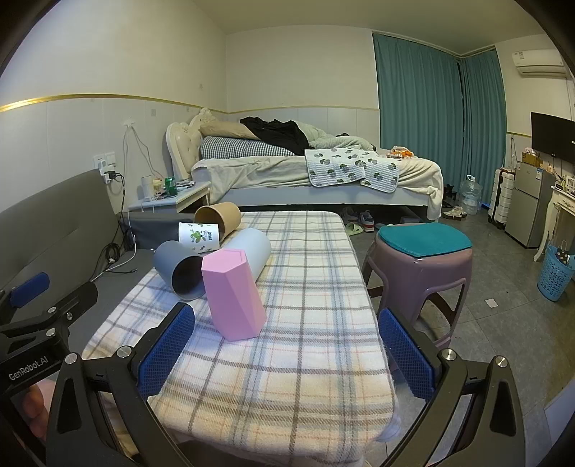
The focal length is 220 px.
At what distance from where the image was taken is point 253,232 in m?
0.362

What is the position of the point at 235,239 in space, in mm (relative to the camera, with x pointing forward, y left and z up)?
(342, 82, 3)

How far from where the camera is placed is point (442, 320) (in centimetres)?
81.0

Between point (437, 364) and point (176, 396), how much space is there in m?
0.227

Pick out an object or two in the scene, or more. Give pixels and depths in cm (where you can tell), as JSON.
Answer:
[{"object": "white printed cup", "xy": [199, 235], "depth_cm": 41.4}, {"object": "brown cup", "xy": [219, 217], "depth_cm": 48.3}, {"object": "pale cup", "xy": [252, 251]}, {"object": "plaid-covered table", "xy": [306, 323], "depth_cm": 26.3}, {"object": "pink faceted cup", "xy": [232, 295], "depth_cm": 21.8}, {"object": "grey cup", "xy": [180, 269]}]

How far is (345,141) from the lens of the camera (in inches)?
67.87

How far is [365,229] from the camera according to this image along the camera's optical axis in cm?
169.2

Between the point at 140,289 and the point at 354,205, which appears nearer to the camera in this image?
the point at 140,289

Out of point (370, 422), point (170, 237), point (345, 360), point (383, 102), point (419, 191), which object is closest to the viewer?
point (370, 422)

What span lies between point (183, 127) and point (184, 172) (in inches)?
16.17

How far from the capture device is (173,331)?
0.083m

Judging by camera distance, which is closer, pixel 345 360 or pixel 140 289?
pixel 345 360

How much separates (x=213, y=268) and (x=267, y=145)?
5.302ft

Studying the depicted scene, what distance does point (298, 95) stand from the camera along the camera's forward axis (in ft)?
8.150

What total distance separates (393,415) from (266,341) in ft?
0.541

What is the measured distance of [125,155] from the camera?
3.313 feet

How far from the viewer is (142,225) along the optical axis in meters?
0.890

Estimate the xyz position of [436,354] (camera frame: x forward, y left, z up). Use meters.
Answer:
(0.062, -0.056, -0.043)
